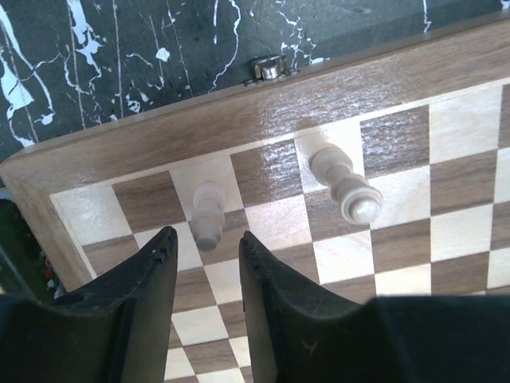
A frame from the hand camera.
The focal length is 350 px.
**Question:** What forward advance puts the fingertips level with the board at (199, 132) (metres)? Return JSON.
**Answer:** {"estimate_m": 0.042}

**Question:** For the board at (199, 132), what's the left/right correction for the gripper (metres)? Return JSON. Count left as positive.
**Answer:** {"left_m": 0.003}

